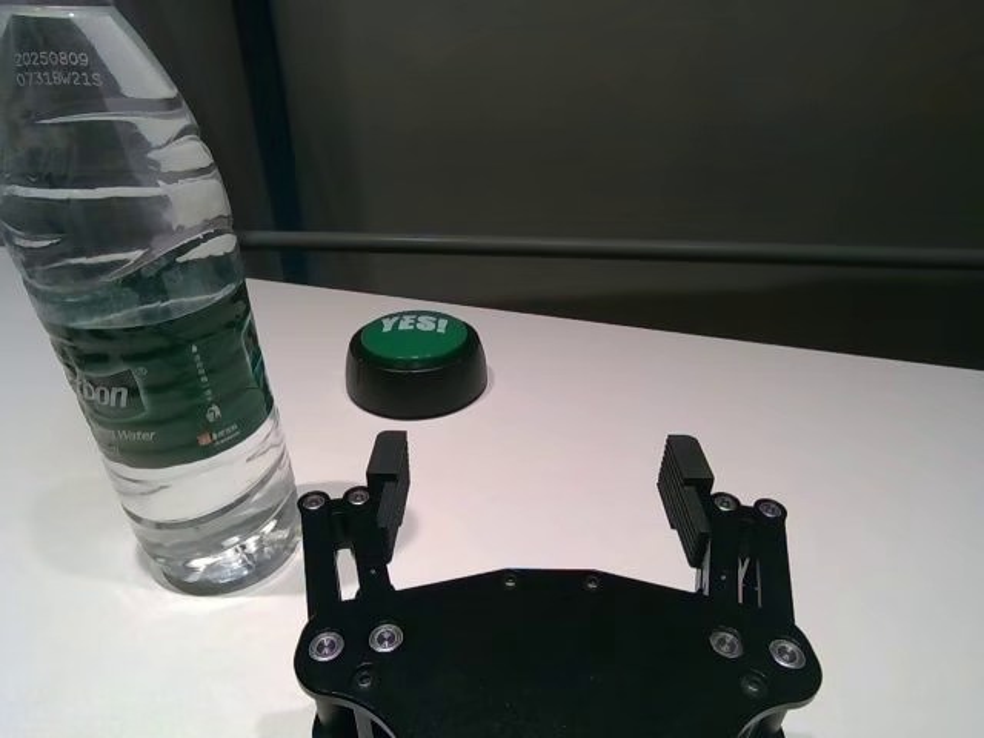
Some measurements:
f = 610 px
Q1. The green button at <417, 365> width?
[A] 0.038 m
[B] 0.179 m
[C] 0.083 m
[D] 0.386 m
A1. C

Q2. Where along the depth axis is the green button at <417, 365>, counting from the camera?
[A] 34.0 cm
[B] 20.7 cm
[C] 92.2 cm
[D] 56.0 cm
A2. A

